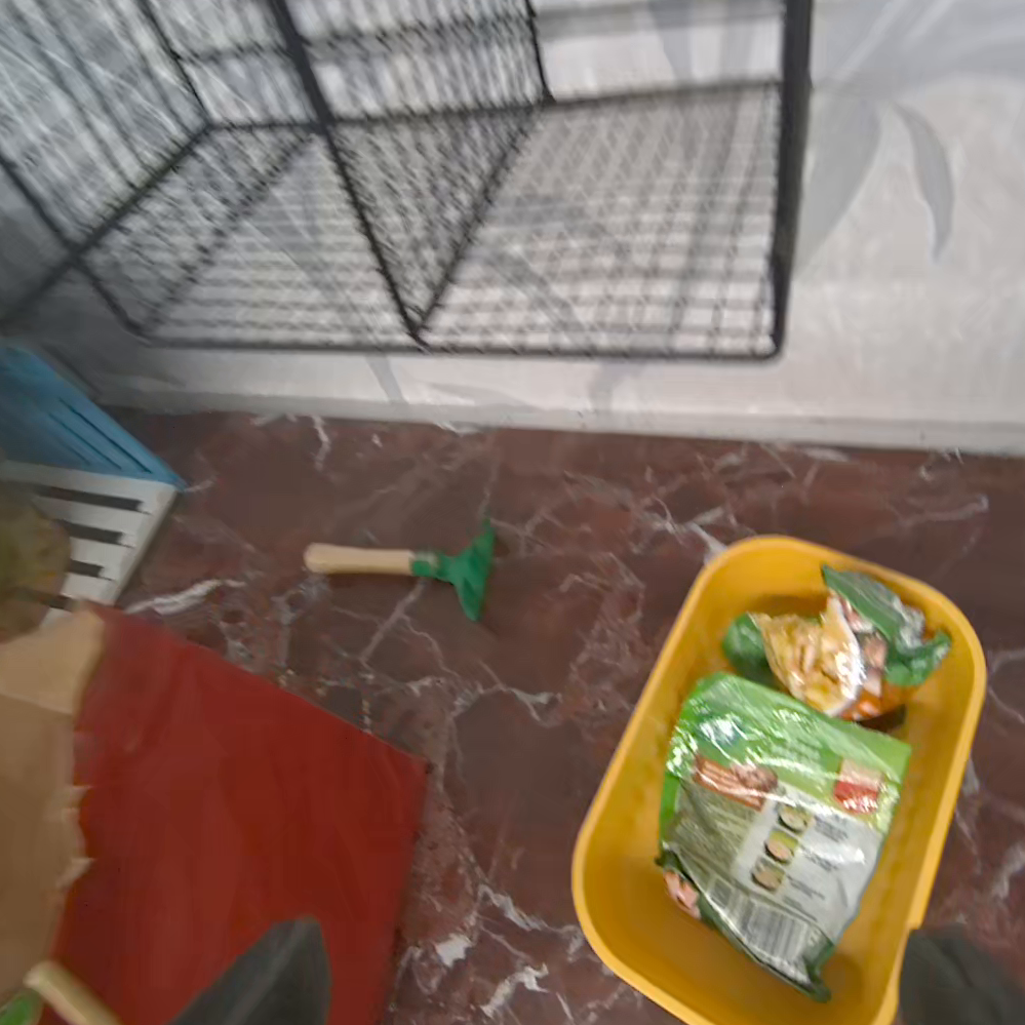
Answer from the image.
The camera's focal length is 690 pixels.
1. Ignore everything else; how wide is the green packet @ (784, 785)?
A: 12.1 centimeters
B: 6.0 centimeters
A
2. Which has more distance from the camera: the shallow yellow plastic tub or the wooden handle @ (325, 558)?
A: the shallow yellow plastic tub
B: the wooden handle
B
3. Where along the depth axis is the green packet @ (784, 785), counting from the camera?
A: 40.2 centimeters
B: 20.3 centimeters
A
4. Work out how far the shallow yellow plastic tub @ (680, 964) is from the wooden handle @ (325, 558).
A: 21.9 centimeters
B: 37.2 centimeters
B
